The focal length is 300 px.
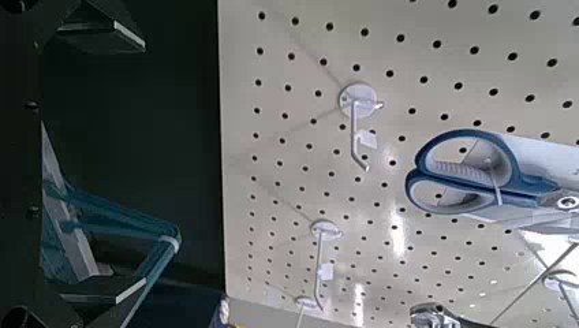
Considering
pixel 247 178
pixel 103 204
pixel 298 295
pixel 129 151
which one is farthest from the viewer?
pixel 298 295

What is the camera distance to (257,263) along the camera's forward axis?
1.439 feet

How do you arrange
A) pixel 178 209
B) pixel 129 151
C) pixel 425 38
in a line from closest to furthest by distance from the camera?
1. pixel 425 38
2. pixel 129 151
3. pixel 178 209

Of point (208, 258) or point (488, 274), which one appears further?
point (208, 258)

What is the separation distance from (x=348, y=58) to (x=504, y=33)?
0.12m

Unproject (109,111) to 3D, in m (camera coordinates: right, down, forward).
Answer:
(-0.219, -0.068, 0.355)

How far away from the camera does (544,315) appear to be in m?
0.39

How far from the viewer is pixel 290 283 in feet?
1.49

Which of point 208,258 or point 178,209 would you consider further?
point 208,258

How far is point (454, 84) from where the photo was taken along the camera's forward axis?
0.25m

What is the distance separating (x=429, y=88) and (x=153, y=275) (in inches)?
10.76

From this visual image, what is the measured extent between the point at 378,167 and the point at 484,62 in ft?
0.42

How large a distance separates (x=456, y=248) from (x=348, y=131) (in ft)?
0.66

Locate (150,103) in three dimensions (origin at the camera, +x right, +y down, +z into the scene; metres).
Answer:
(-0.161, -0.074, 0.337)

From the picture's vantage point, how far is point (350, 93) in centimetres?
26.7

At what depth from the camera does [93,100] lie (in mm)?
350

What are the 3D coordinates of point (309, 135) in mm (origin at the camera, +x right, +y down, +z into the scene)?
(18, -32, 302)

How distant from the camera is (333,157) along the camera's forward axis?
311 mm

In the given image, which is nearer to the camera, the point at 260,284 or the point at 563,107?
the point at 563,107

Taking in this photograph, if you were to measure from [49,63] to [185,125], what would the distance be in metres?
0.17

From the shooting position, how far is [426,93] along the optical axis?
257 millimetres

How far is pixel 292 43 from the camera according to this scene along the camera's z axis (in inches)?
10.06

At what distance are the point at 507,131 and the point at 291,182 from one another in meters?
0.21
